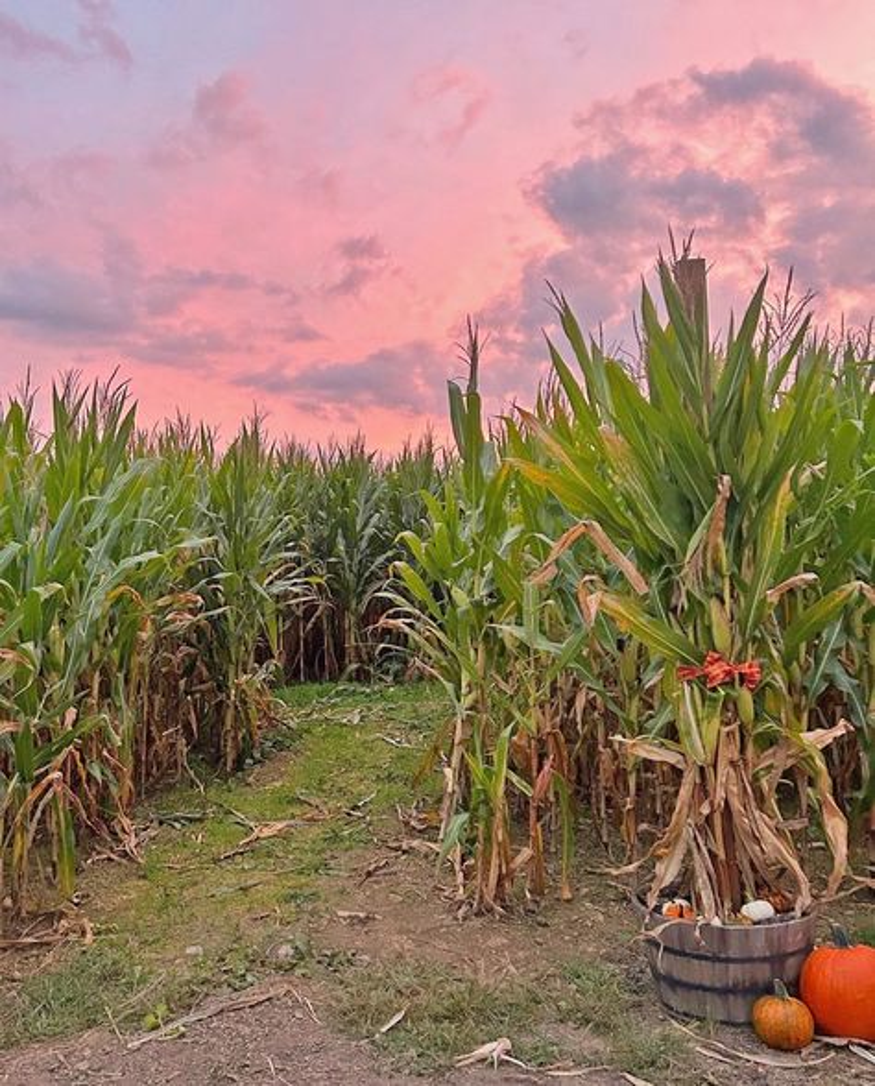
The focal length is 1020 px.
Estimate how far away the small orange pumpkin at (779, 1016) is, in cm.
284.6
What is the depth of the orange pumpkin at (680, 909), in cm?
306.2
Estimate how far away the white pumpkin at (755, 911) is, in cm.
297.5
